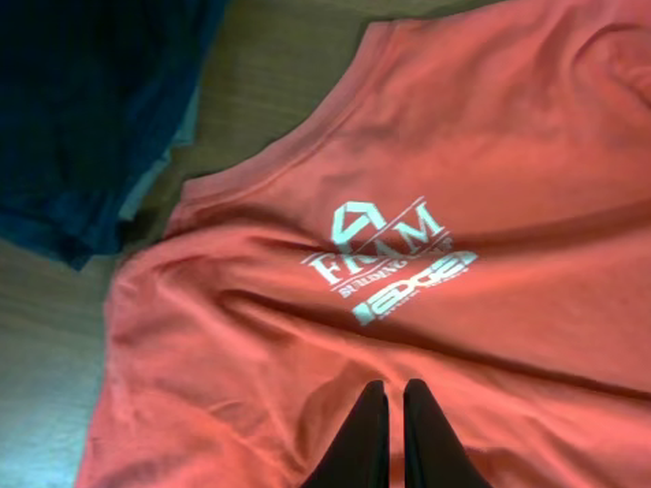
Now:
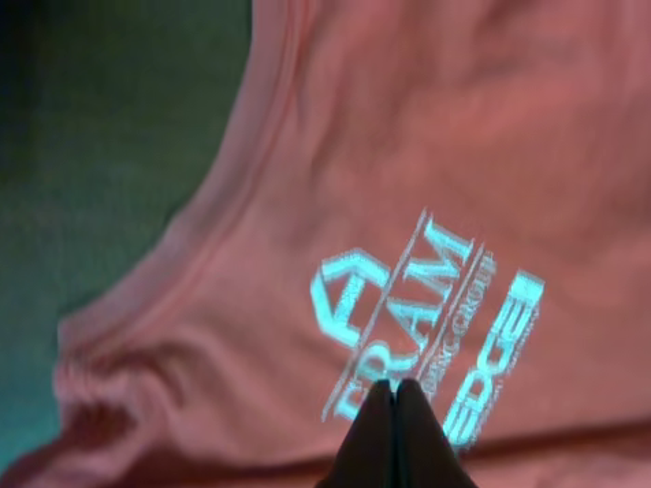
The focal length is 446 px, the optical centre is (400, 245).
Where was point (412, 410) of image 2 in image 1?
on the gripper
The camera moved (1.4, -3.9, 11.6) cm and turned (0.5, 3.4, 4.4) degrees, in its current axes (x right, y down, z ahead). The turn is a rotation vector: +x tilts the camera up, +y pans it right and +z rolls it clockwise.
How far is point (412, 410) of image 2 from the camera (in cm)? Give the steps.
Same point in image 1: it moves with the camera, so can't triangulate
Depth: about 7.7 cm
